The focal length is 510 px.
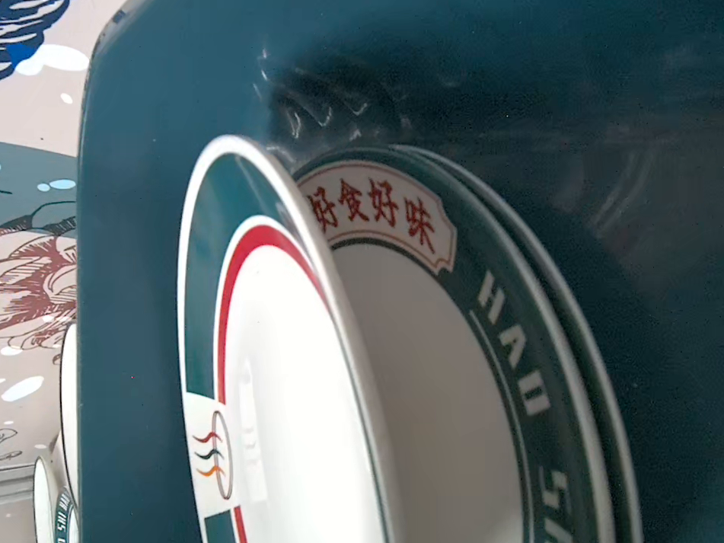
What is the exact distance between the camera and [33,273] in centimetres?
47.9

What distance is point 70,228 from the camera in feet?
1.469

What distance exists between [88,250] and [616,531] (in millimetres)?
216

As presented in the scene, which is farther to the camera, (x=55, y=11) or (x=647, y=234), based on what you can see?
(x=55, y=11)

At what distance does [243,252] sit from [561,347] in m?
0.116

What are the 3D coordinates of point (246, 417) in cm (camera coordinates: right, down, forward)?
(-4.4, 5.4, 20.1)

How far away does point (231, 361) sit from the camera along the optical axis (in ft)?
0.666

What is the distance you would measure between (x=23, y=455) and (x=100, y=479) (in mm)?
680

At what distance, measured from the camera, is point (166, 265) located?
0.779 feet

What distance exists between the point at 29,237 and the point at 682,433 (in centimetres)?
48.1

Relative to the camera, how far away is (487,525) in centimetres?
10.5

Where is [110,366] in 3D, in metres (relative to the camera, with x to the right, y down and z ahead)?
(-0.107, 0.040, 0.230)

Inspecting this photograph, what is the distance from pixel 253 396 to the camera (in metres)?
0.195

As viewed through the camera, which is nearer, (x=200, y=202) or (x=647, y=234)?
(x=647, y=234)

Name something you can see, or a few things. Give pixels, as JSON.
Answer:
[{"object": "lettered plate", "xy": [439, 376]}]

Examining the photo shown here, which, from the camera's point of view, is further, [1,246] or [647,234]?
[1,246]

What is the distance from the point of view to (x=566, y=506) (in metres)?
0.088

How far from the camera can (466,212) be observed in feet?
0.363
